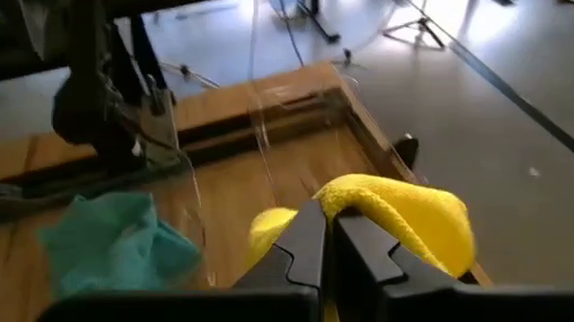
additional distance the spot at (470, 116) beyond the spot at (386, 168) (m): 1.3
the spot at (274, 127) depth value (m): 0.6
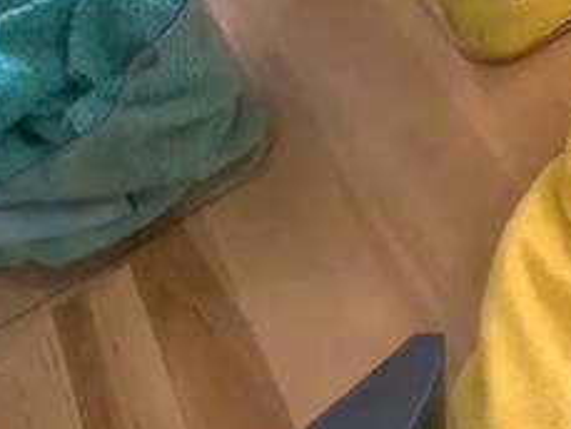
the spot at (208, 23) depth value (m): 0.4
